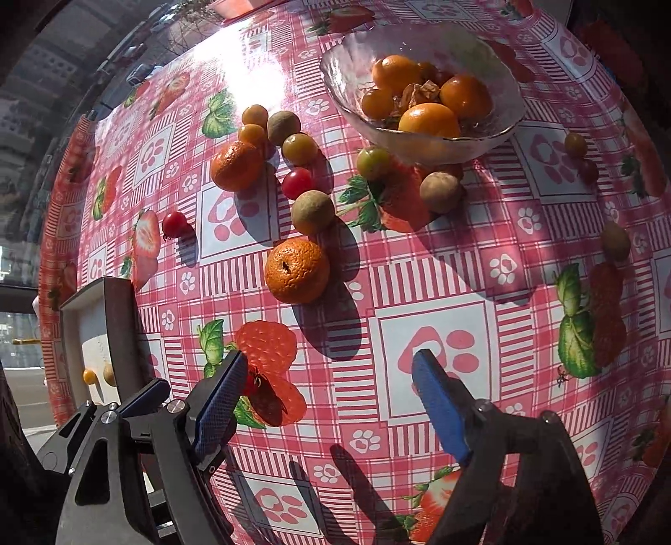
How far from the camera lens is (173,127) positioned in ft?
0.722

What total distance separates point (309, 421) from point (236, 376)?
0.251 ft

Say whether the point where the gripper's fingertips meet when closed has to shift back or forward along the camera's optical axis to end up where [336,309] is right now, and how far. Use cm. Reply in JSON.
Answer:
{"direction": "forward", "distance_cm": 2.5}

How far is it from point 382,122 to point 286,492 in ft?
0.929

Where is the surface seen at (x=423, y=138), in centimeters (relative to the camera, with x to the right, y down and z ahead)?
(4.4, -7.0, 10.2)

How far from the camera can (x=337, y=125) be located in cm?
16.4

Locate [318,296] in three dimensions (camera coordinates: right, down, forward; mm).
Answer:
(-6, 5, 144)

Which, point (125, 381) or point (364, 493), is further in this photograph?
point (125, 381)

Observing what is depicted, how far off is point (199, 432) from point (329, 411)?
9.9 centimetres

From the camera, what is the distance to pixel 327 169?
0.163 metres

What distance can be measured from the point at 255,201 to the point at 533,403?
23.9cm

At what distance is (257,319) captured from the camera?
168mm

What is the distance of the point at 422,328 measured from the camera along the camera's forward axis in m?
0.140

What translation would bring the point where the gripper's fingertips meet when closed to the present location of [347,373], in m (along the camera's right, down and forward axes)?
(0.009, 0.016, 0.020)

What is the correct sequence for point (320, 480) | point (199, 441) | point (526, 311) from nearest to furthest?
point (199, 441)
point (526, 311)
point (320, 480)

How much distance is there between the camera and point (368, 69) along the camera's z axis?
152mm

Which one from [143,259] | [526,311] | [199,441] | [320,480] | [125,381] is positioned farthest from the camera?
[143,259]

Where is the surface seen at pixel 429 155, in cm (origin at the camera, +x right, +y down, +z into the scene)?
(5.6, -7.3, 12.3)

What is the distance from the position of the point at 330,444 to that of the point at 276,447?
0.043m

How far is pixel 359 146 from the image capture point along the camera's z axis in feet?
0.522

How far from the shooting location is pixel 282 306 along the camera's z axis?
0.540ft

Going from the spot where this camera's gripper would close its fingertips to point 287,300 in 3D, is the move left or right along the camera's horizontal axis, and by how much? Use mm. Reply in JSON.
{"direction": "left", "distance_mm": 24}

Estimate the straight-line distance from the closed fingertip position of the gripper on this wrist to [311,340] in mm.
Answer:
30

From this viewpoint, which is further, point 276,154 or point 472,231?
point 276,154

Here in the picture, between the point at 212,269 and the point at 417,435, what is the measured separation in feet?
0.601

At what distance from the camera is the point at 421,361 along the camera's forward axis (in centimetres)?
10.5
